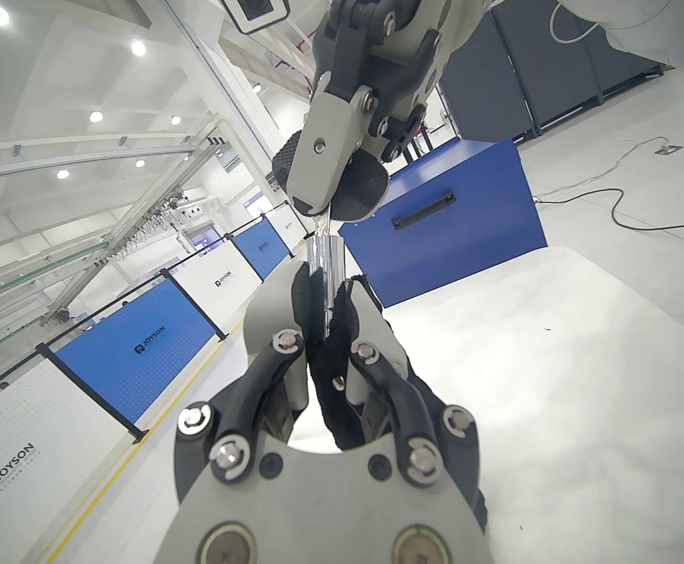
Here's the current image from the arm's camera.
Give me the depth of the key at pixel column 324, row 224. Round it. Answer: 5 inches
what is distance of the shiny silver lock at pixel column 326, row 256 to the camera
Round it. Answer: 5 inches
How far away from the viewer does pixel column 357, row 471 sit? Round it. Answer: 2 inches
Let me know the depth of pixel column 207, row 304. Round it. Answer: 141 inches
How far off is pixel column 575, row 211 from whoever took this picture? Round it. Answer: 60 inches
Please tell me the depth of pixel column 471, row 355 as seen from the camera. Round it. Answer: 15 inches
